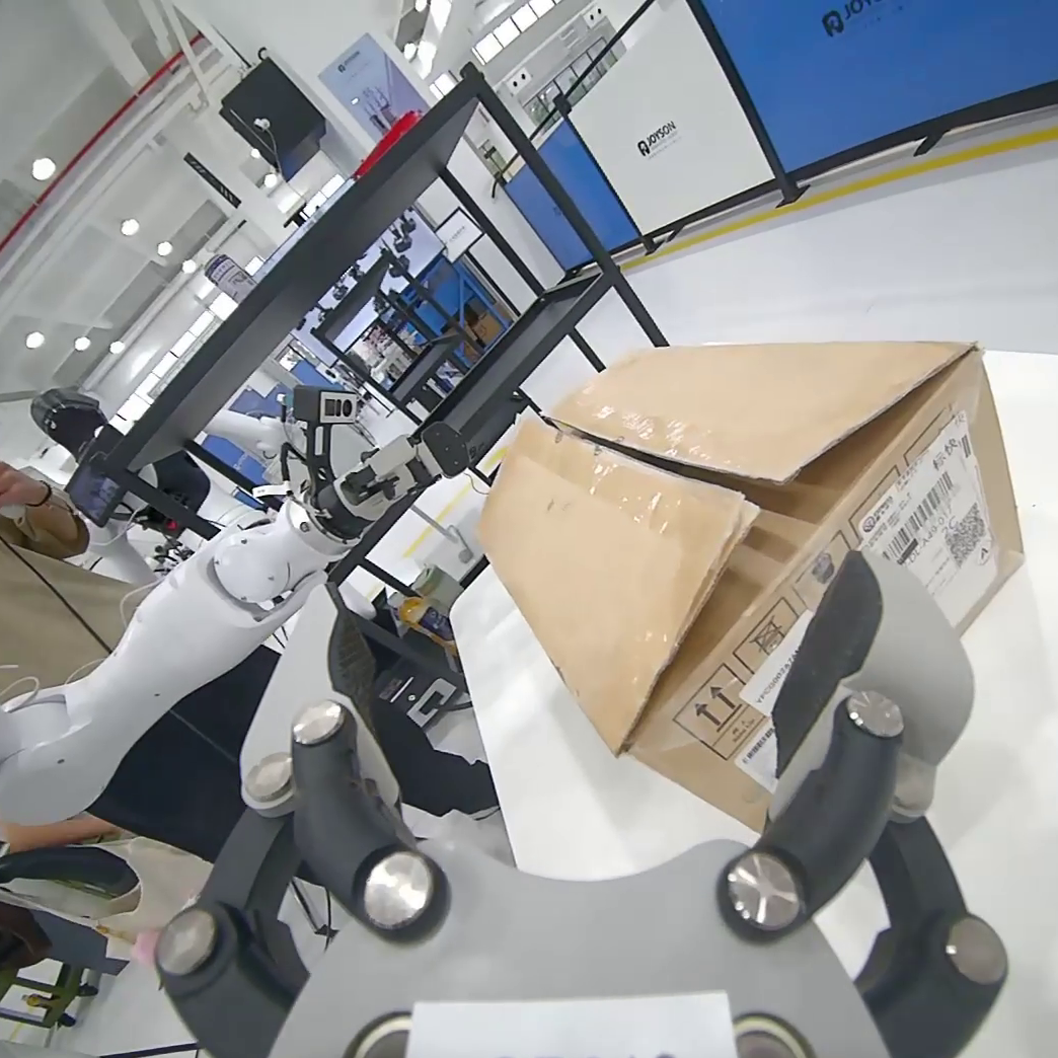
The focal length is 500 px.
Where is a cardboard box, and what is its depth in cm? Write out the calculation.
Location: (670, 536)
Edges: (570, 692), (926, 343)
Span in the image = √((926 − 570)² + (692 − 343)²) = 499 px
Real span ≈ 24.3 cm
Depth = focal length × real span / span in the image = 500 × 24.3 / 499 = 24.3 cm
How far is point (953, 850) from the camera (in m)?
0.232
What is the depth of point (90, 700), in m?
0.455
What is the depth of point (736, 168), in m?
2.490
